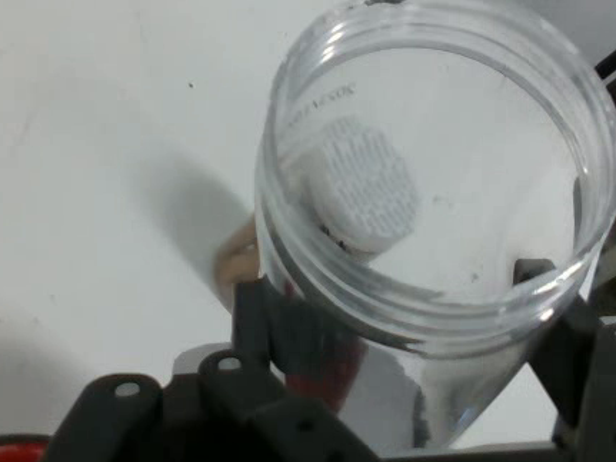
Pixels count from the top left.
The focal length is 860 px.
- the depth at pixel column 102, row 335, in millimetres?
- That's 445 mm.
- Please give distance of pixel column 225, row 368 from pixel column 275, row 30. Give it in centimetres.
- ~54.2 cm
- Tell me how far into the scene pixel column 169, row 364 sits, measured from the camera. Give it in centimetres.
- 45.9 cm, roughly.
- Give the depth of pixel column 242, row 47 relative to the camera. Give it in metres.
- Looks like 0.624 m.
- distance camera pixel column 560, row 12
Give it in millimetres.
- It's roughly 1181 mm from the lens.
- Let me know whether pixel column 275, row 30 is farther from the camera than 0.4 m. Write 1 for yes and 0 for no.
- 1
